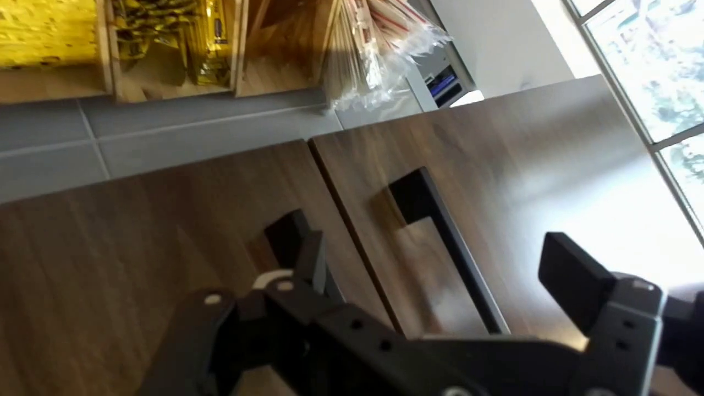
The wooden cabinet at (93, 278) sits 0.179 m from the camera.
